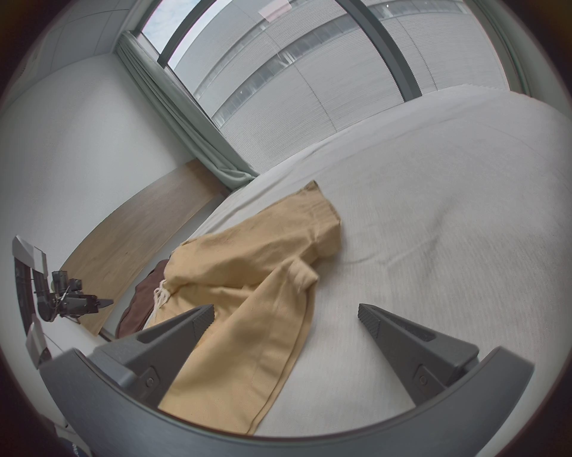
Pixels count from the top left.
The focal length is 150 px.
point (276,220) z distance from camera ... 248 millimeters
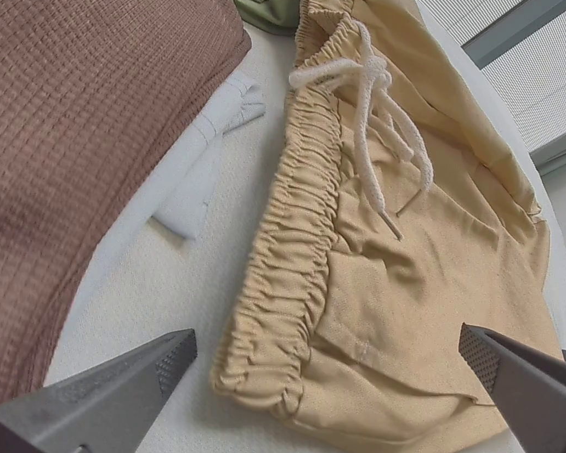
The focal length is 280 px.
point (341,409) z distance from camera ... 87 millimeters
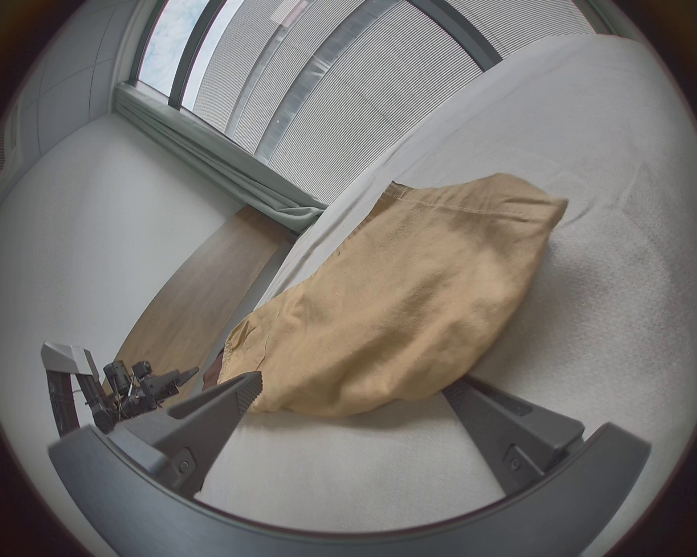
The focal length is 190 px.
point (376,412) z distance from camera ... 92 millimeters
